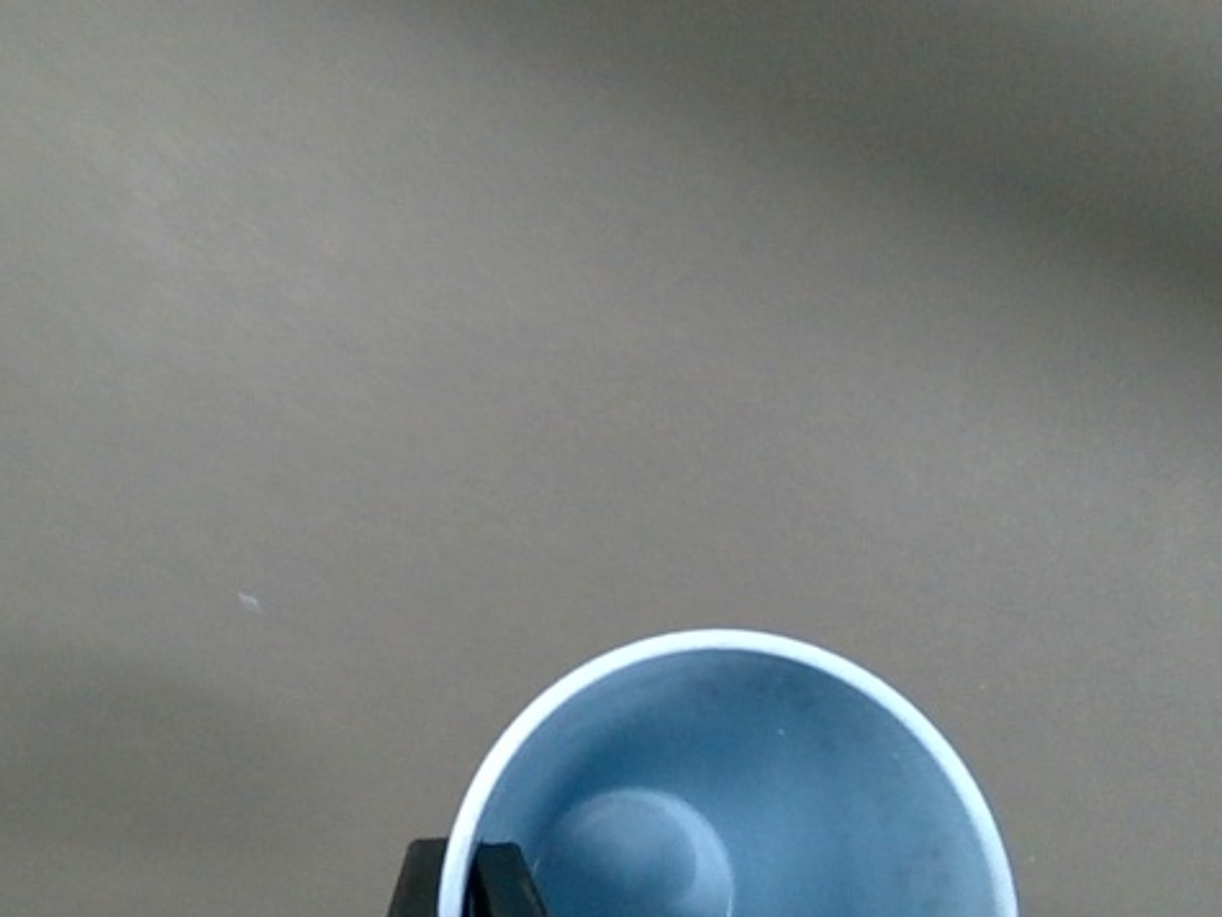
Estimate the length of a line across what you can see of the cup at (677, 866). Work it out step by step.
True span ~ 8.1 cm
Edges: (442, 884), (1003, 842)
Span in the image = sqrt((1003 - 442)**2 + (884 - 842)**2) = 563 px
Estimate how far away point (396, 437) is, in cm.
43.9
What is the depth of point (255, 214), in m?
0.434
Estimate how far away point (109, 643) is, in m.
0.434
